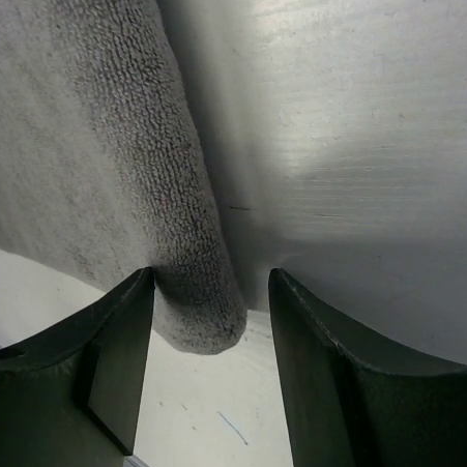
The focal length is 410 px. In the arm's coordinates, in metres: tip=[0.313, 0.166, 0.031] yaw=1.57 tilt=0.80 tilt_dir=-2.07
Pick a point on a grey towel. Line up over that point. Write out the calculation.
Grey towel: pixel (41, 80)
Spot straight below the gripper: (210, 278)
Offset right in the image ~ -0.088 m
Offset up in the image ~ 0.060 m
Image right, in the arm's axes = (cos(yaw), sin(yaw)) = (cos(1.57), sin(1.57)) = (0.001, 1.000)
Image up, in the arm's axes = (-sin(yaw), cos(yaw)) = (-1.000, 0.001)
Move = offset right * image right + offset up * image up = -0.088 * (0.001, 1.000) + 0.060 * (-1.000, 0.001) = (-0.060, -0.088) m
Goal = tip + move = (0.313, 0.166) + (-0.060, -0.088) = (0.253, 0.078) m
Distance to move = sqrt((-0.060)**2 + (-0.088)**2) = 0.107 m
Lined up before the move (within 0.02 m)? 0.107 >= 0.02, so no
